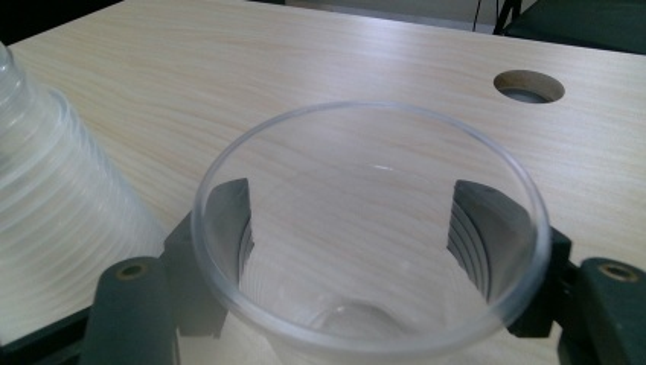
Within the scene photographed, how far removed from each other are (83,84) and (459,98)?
341mm

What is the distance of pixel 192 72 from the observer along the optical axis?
314 mm

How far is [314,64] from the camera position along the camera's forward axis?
30.5cm

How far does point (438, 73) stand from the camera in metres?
0.278

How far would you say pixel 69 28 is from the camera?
0.428 meters

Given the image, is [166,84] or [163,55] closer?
[166,84]

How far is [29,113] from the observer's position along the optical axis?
0.093m

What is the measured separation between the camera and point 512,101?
245 mm

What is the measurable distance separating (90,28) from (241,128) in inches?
13.17

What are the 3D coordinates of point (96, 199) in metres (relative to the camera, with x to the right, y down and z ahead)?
(-0.078, 0.006, 0.113)

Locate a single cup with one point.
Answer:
(369, 228)

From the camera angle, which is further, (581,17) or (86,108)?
(581,17)

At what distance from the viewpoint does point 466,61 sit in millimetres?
289

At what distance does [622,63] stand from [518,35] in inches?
25.20

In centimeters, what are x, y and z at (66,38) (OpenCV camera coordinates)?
(-31.2, -17.5, 40.0)

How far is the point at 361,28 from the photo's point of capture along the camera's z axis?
0.355m

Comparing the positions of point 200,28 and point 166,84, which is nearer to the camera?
point 166,84

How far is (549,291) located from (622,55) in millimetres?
320
